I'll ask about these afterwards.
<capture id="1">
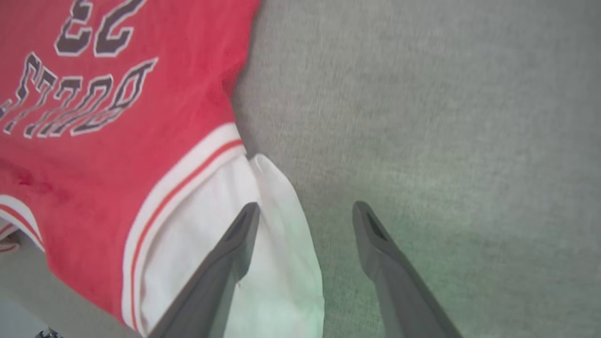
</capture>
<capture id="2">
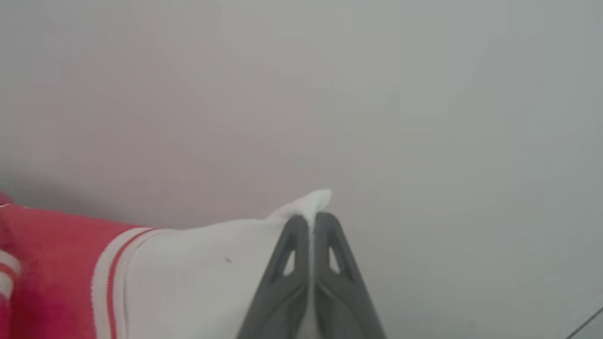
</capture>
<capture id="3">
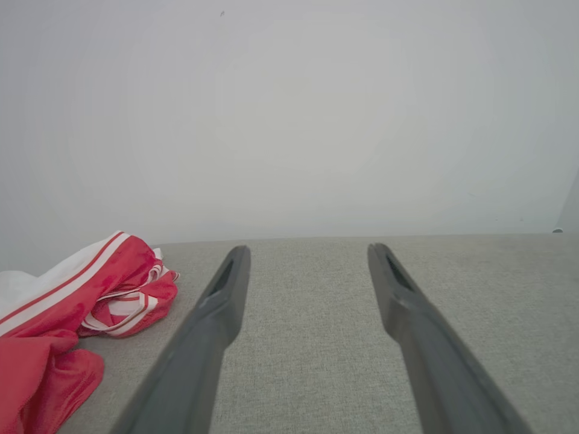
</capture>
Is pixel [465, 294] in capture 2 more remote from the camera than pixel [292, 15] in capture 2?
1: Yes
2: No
1: Yes
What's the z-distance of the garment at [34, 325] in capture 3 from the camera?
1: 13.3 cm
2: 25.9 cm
2: 25.9 cm
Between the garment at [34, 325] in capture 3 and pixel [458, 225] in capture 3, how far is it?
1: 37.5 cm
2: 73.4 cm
2: 73.4 cm
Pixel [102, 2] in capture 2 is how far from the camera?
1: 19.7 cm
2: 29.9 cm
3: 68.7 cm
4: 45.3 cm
2: 29.9 cm
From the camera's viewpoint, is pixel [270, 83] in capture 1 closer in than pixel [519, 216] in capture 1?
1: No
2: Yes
1: No
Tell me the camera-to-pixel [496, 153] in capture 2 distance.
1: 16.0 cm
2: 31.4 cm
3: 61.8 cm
2: 31.4 cm
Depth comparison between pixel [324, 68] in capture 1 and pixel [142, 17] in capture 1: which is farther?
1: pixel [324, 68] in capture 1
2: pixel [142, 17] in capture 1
2: pixel [142, 17] in capture 1
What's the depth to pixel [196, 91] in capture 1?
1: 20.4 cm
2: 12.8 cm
2: 12.8 cm
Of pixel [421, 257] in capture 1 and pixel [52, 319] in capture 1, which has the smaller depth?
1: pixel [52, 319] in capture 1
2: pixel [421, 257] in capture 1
2: pixel [421, 257] in capture 1
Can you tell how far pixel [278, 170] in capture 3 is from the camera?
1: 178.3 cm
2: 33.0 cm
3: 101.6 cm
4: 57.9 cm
4: 57.9 cm
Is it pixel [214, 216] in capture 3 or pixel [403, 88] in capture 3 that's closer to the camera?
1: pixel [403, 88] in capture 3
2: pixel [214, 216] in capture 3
1: pixel [403, 88] in capture 3
